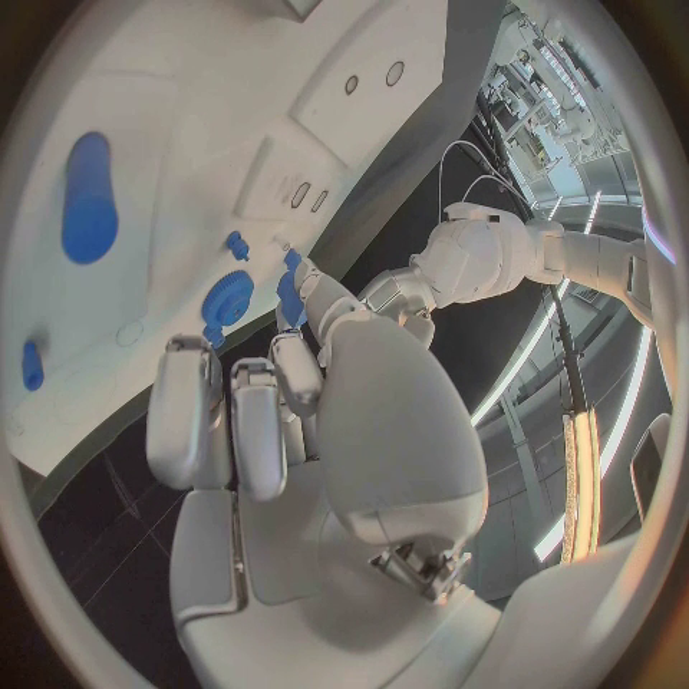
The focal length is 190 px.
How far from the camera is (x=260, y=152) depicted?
3.77 inches

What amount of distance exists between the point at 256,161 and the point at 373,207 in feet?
1.112

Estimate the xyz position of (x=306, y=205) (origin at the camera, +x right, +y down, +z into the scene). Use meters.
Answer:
(-0.032, -0.112, 0.175)

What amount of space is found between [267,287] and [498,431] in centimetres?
315.2

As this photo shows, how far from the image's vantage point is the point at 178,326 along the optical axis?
0.148 m

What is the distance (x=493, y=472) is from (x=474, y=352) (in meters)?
2.152

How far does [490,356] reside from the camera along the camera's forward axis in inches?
39.72

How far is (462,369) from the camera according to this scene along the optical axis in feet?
3.386

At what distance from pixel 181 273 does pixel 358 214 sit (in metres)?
0.319

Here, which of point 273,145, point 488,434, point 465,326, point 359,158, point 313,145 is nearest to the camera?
point 273,145

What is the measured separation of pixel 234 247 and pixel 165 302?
0.218ft

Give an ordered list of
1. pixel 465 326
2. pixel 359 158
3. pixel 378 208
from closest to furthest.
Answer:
pixel 359 158 < pixel 378 208 < pixel 465 326

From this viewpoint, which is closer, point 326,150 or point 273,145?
point 273,145

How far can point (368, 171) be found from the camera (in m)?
0.227

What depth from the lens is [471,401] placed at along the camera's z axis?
1062 mm

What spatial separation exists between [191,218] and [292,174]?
0.263ft

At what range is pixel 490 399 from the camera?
184.7cm

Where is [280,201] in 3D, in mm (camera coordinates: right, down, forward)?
(-48, -96, 142)

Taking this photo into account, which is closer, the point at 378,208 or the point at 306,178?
the point at 306,178

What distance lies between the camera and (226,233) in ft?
0.417

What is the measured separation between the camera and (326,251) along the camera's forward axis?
370 millimetres

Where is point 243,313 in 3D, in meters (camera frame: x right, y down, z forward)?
(-0.109, -0.028, 0.206)

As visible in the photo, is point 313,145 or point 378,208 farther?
point 378,208
